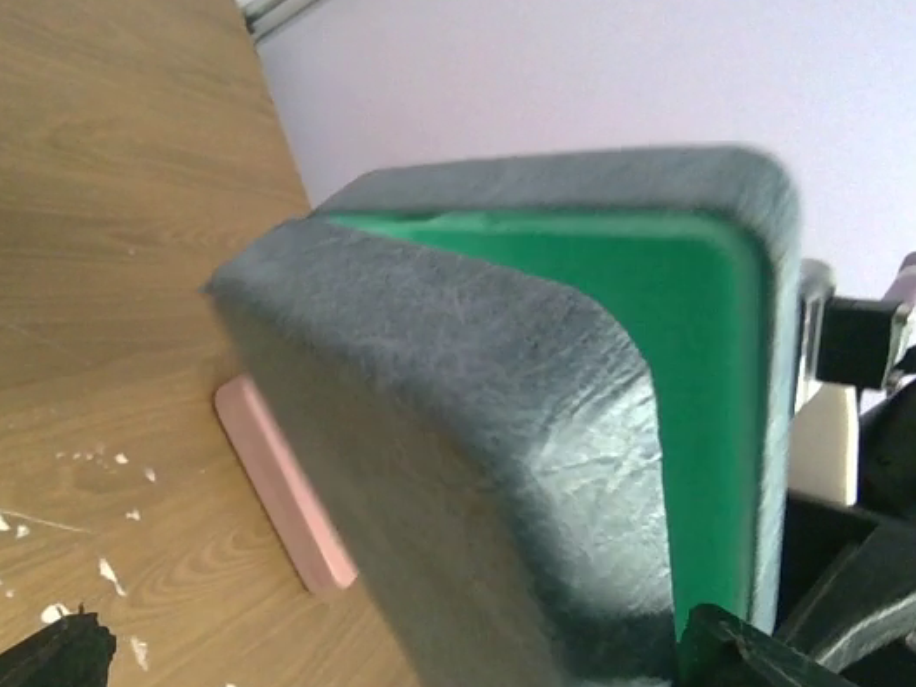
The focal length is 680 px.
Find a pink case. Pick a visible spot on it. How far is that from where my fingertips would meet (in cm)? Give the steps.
Where the fingertips would meet: pixel (388, 655), depth ≈ 9.5 cm
Pink case: pixel (287, 495), depth ≈ 45.4 cm
Ahead = object depth - fingertip depth = 45.4 - 9.5 = 35.9 cm
Right of the fingertips ≈ -6.4 cm
Down from the fingertips ≈ 2.2 cm
Straight-line distance = sqrt(ahead^2 + right^2 + down^2) = sqrt(35.9^2 + (-6.4)^2 + 2.2^2) = 36.5 cm
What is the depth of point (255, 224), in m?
0.57
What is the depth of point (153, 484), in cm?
38.4
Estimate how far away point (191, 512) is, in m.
0.41
